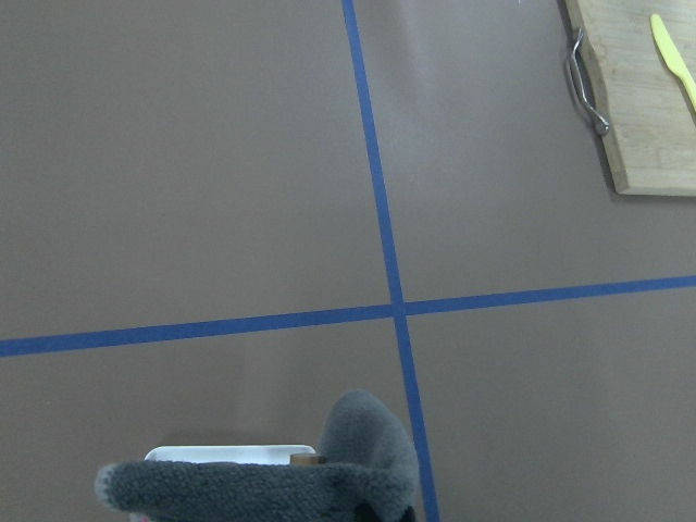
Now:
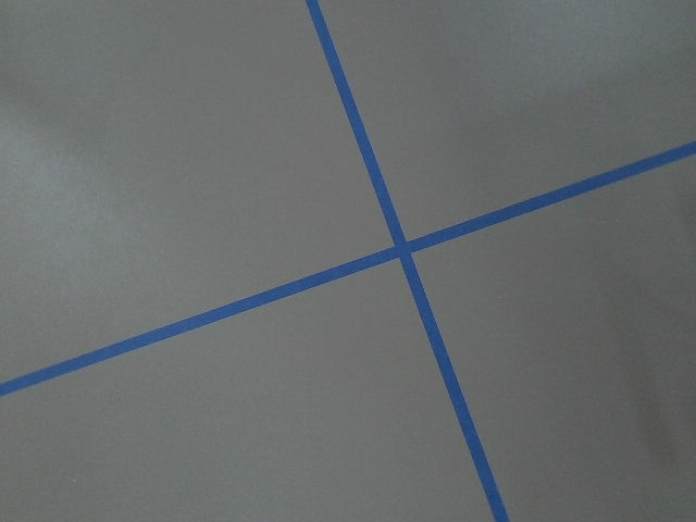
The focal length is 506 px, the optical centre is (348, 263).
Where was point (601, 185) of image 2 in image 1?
[53, 349]
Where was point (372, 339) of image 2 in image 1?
out of view
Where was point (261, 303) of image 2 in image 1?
out of view
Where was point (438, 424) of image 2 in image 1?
out of view
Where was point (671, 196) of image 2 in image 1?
[136, 383]
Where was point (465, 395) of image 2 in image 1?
out of view
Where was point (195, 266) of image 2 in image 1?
out of view
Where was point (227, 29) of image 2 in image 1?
out of view
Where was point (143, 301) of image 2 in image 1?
out of view
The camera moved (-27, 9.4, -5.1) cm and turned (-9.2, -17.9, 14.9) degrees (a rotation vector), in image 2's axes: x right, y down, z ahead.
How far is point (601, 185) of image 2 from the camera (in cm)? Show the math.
In image 1: (53, 349)
Lens distortion: small
Without the rotation = (53, 349) rotated by (9.2, 17.9, -14.9) degrees = (257, 307)
Parallax in x = 257 - 601 = -344 px
Pixels from centre = 257 - 348 = -91 px
Depth = (focal length * move right - pixels from centre * move ahead) / parallax = (506 * (-27) - (-91) * (-5.1)) / (-344) = (-13662 - 464.1) / (-344) = -14126.1 / (-344) = 41.1 cm
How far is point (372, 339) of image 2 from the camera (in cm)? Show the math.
In image 1: out of view, so can't triangulate
Depth ~ 40.4 cm
